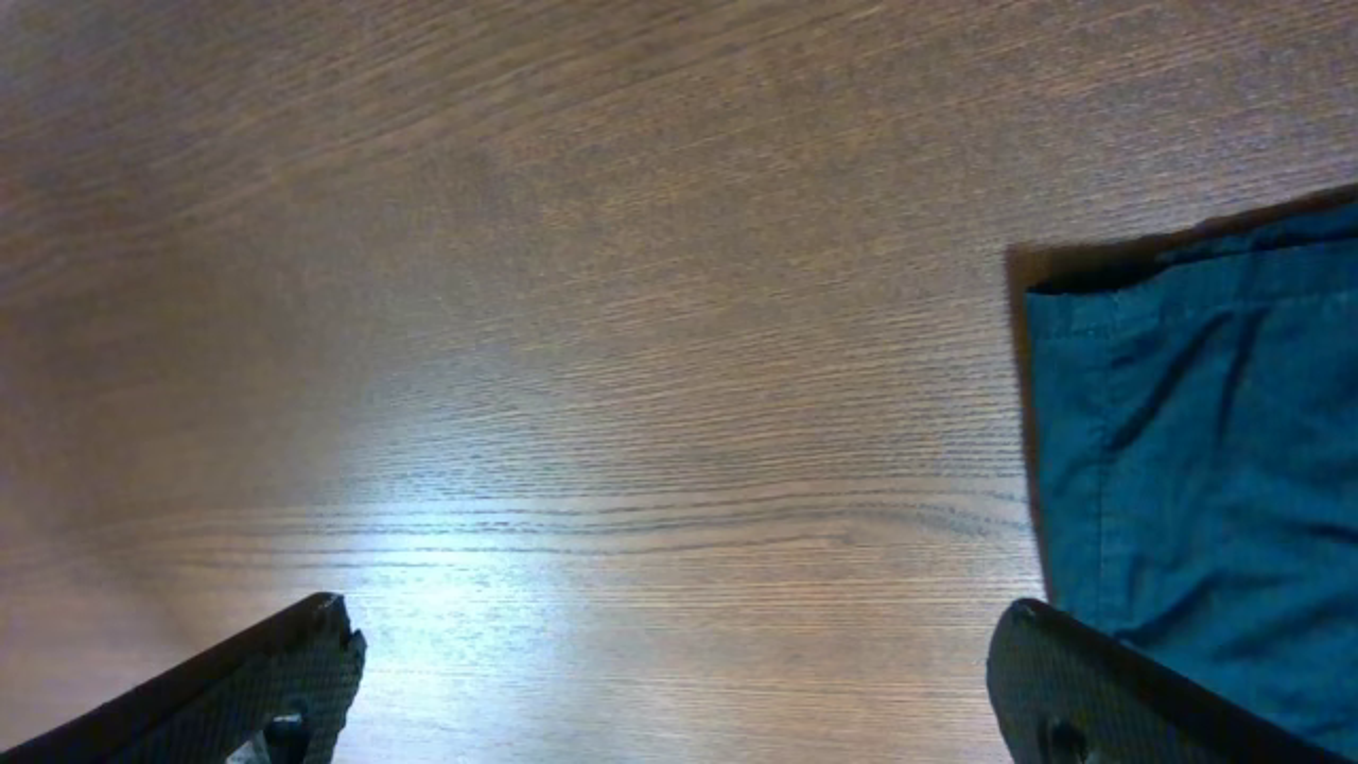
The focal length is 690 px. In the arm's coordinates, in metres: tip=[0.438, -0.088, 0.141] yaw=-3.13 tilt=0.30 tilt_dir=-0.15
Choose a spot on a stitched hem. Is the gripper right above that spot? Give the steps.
Stitched hem: at (1074, 450)
Spot straight below the gripper: (808, 325)
Error right in the image ~ 0.084 m
Error up in the image ~ -0.029 m
Image right, in the arm's axes = (cos(yaw), sin(yaw)) = (cos(-3.13), sin(-3.13)) = (-1.000, -0.012)
Image up, in the arm's axes = (-sin(yaw), cos(yaw)) = (0.012, -1.000)
Move = error right * image right + error up * image up = 0.084 * (-1.000, -0.012) + (-0.029) * (0.012, -1.000) = (-0.084, 0.028) m
Goal = tip + move = (0.438, -0.088) + (-0.084, 0.028) = (0.354, -0.060) m
Distance to move = sqrt((-0.084)**2 + 0.028**2) = 0.089 m
Lined up (within 0.02 m)? 0.089 >= 0.02, so no
